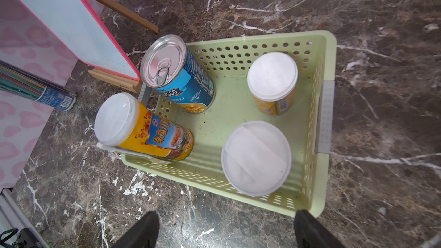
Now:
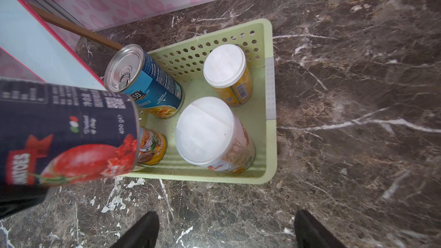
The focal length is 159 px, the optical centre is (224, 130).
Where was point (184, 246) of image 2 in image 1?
[203, 245]
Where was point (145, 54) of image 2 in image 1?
[187, 49]
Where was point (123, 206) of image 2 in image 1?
[145, 193]
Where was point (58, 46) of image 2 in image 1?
[95, 26]
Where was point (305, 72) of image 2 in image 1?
[355, 93]
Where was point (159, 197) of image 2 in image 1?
[181, 192]
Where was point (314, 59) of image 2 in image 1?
[369, 80]
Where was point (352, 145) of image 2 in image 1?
[396, 185]
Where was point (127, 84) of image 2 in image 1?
[166, 81]
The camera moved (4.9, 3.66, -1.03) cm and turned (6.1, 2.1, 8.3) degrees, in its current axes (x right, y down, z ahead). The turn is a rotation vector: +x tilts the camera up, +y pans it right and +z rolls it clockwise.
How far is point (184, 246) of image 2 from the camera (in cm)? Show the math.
In image 1: (203, 245)
Lens distortion: small, but non-square pixels can throw off triangulation
Depth ≈ 25.4 cm
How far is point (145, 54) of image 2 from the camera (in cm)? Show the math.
In image 1: (187, 49)
Lens distortion: small, but non-square pixels can throw off triangulation
Depth ≈ 25.8 cm
